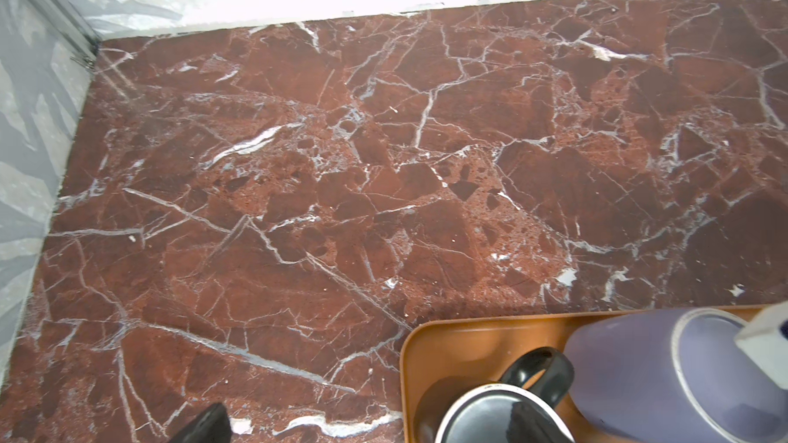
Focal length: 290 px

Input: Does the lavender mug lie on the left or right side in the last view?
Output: right
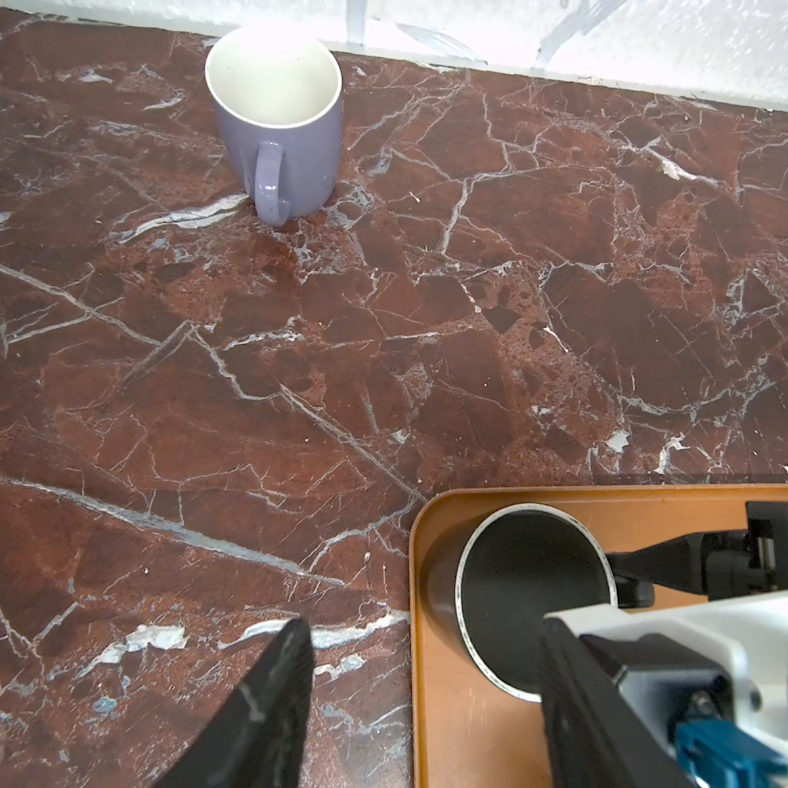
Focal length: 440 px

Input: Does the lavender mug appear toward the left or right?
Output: left
